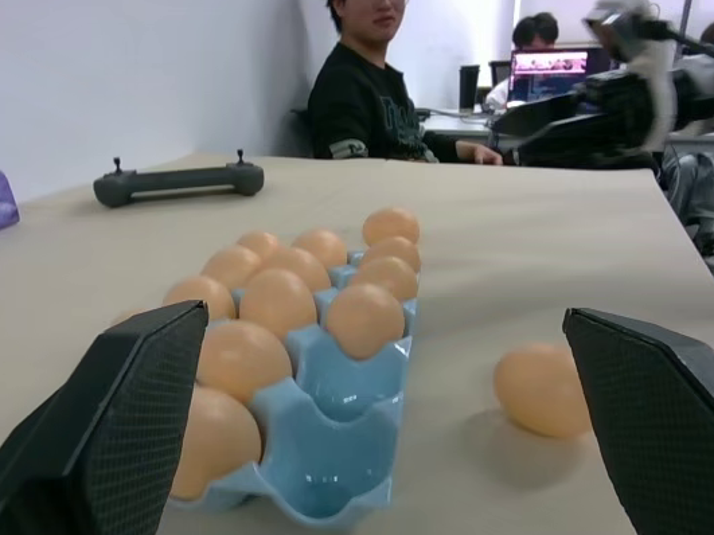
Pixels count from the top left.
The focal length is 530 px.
| depth at the person @ (370, 77) | 49 inches |
| pixel (672, 120) distance from lens | 14 inches |
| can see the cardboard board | false |
